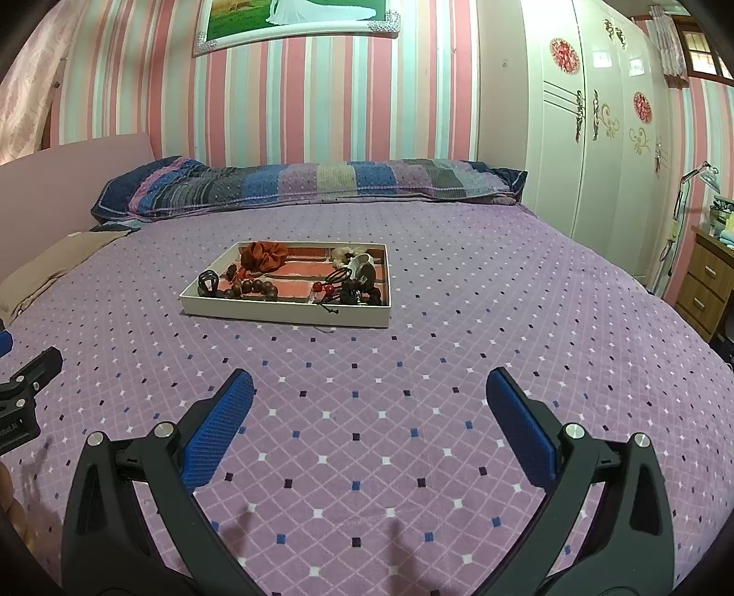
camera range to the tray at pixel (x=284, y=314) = 15.1 inches
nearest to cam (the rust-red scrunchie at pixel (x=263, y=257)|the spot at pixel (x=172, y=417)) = the spot at pixel (x=172, y=417)
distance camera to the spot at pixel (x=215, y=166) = 61.6 inches
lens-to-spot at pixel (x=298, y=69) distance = 51.9 inches
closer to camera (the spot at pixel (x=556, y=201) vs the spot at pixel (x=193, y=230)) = the spot at pixel (x=193, y=230)
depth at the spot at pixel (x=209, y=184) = 43.1 inches
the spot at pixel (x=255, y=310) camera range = 15.1 inches
